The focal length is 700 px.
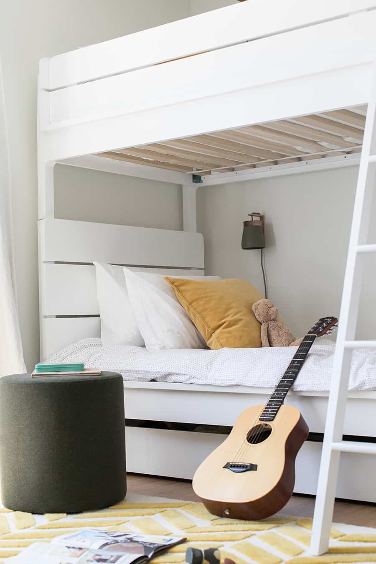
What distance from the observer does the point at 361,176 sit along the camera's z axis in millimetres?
2010

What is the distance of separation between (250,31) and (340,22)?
336 mm

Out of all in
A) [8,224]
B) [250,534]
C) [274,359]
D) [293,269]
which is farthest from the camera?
[293,269]

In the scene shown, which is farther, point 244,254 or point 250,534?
point 244,254

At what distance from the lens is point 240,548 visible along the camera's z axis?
1.78 meters

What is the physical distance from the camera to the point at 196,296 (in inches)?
117

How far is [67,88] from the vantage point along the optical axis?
2930mm

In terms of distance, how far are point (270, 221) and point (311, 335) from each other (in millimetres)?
1389

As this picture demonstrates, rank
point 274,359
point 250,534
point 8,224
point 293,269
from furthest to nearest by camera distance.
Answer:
point 293,269, point 8,224, point 274,359, point 250,534

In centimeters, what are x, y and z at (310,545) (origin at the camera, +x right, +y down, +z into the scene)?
(31, 67, 178)

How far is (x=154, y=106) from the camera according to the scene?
2600mm

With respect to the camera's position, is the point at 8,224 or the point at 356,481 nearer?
the point at 356,481

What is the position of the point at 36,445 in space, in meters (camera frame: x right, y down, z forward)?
(-0.47, 0.50, 2.15)

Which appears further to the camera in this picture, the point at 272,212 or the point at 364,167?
the point at 272,212

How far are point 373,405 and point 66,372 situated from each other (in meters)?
0.99

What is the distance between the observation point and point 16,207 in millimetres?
3041

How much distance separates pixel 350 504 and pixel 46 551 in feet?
3.34

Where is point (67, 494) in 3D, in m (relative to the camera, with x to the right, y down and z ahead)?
(-0.37, 0.65, 2.14)

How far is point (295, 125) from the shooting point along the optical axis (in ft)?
8.89

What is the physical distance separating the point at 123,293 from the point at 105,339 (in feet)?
0.72

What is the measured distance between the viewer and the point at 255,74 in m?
2.35

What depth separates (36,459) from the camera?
2.14 meters

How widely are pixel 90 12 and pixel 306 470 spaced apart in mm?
2476
